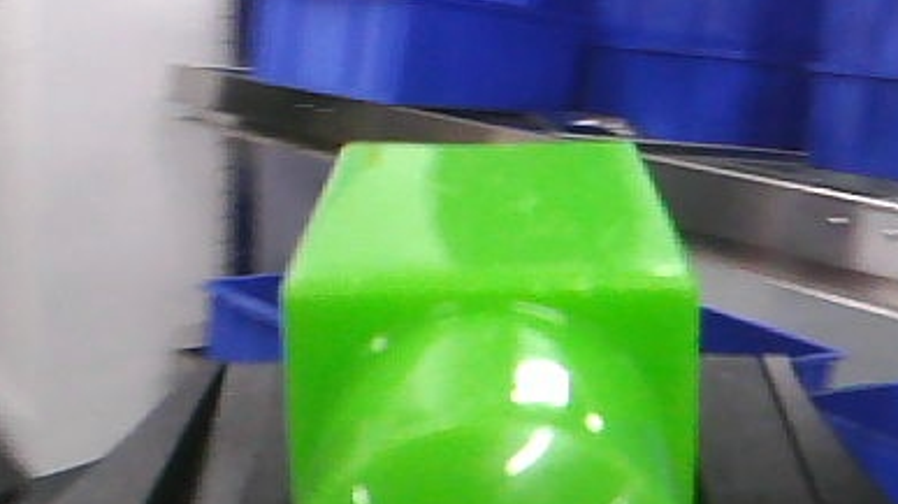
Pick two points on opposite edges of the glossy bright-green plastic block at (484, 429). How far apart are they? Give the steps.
Physical size: about 3.2 cm
Endpoints: (288, 429), (697, 429)
Size in the image = 697 - 288 = 409 px
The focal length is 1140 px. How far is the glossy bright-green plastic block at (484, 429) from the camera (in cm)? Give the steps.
Depth = focal length * physical size / size in the image = 1140 * 3.2 / 409 = 8.9 cm
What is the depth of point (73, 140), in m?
2.31
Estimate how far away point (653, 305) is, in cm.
8.8
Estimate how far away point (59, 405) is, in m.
2.35
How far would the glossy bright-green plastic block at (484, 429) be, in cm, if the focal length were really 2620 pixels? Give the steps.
Depth = focal length * physical size / size in the image = 2620 * 3.2 / 409 = 20.5 cm
